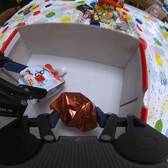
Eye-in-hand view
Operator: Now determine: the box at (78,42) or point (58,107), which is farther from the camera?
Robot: The box at (78,42).
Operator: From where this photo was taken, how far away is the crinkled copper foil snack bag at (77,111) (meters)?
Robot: Around 0.126 m.
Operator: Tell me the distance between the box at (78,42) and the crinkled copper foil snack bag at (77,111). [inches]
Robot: Around 5.5 in.
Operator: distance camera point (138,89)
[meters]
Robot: Around 0.136 m.
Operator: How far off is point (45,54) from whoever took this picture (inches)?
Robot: Around 9.8 in.
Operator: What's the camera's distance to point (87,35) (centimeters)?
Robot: Around 17.1 cm.
